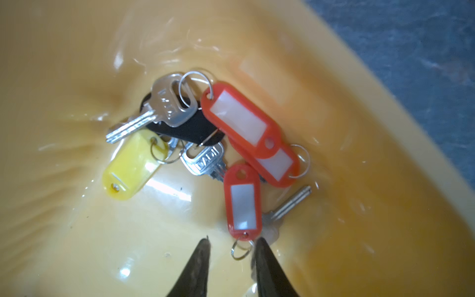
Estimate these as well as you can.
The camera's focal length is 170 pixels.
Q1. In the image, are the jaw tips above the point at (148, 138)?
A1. nope

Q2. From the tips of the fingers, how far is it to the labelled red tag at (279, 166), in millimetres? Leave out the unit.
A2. 48

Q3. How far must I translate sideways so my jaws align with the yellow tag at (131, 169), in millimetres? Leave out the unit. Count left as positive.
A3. 61

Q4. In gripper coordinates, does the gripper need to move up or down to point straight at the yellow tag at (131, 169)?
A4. up

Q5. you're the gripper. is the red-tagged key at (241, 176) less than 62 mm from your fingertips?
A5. yep

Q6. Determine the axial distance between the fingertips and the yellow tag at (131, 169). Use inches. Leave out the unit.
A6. 0.8

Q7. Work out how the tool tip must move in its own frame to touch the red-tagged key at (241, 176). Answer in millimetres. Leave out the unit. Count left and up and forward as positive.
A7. [-5, 30, 18]

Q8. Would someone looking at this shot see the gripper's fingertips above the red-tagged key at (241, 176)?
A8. nope

